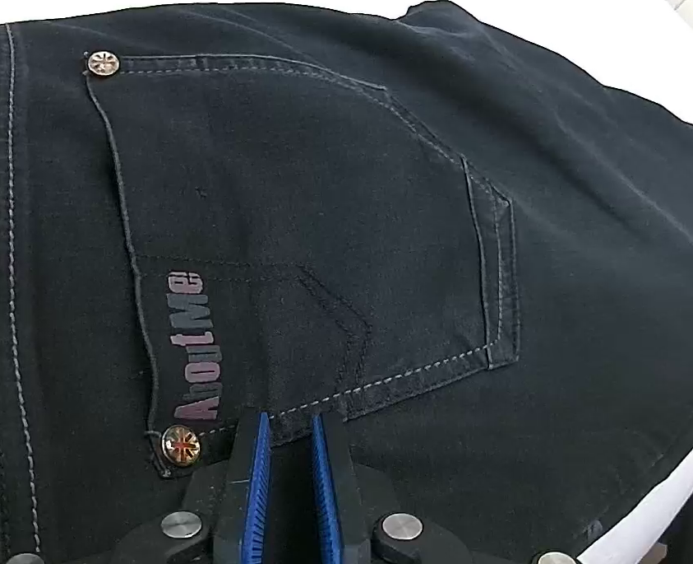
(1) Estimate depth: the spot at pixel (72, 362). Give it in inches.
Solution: 4.2
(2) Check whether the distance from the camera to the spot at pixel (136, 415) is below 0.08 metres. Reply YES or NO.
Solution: NO
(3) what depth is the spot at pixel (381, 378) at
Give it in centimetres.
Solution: 14.6
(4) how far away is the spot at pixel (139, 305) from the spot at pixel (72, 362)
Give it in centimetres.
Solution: 2.2
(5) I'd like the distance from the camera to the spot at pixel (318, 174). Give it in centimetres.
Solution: 15.9
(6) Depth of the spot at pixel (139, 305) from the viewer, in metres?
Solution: 0.118
